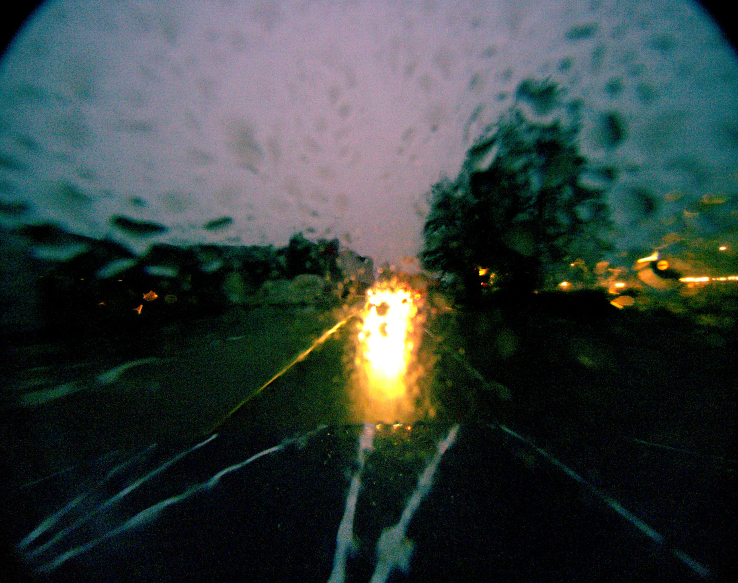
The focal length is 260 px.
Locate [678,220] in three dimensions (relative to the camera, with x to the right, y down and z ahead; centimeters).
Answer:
(2154, -517, 1809)

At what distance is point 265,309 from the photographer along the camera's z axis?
24594 millimetres

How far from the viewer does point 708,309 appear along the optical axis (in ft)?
48.2

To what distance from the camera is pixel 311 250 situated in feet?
111

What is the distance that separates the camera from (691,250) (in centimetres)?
1730

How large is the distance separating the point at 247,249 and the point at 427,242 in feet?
85.5

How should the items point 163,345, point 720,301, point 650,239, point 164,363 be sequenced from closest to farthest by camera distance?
point 164,363
point 163,345
point 720,301
point 650,239

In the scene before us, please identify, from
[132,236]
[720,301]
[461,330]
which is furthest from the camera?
[132,236]

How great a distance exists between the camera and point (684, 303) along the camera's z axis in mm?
14664

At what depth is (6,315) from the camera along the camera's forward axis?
8.68 metres

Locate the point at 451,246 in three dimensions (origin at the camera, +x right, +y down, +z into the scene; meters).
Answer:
(8.07, -4.71, 25.81)

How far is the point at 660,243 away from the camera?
20.6 meters

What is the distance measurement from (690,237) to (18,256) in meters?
34.6

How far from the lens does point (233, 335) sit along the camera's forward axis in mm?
9581

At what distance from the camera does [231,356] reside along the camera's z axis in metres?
6.57

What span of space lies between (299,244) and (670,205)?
114 ft

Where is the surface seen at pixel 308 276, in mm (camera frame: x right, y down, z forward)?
(-8093, -2309, 33865)

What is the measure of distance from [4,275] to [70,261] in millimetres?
2168

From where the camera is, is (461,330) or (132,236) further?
(132,236)

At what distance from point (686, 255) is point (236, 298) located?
4109 centimetres

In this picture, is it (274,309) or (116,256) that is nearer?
(116,256)

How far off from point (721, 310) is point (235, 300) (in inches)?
1523

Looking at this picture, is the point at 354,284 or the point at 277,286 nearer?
the point at 277,286
